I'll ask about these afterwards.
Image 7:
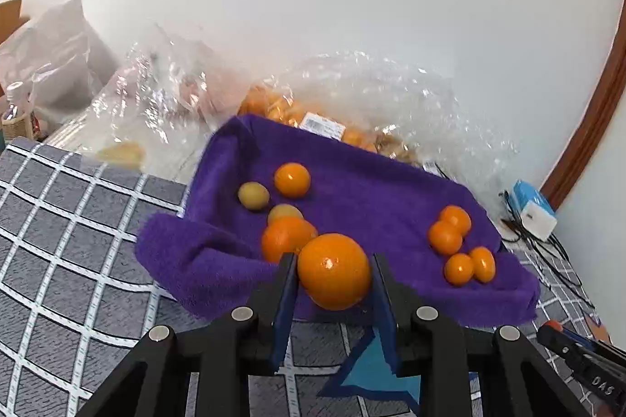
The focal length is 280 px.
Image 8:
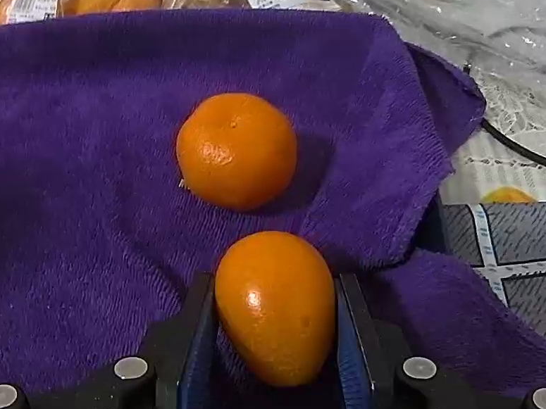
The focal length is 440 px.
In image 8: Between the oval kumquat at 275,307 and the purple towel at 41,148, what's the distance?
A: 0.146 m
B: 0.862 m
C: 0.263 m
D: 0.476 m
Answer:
A
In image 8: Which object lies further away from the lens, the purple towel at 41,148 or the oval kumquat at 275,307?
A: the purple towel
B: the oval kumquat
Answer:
A
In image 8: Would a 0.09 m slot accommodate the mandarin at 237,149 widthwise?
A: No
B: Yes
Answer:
B
